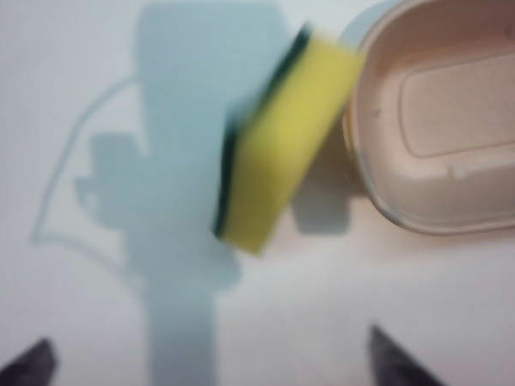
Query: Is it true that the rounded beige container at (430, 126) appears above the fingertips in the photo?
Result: Yes.
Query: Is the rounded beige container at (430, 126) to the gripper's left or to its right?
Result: Right.
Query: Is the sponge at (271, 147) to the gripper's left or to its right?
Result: Right.
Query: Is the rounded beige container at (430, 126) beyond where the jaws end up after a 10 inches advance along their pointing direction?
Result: No.
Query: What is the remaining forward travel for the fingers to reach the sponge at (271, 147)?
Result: 6.3 centimeters.
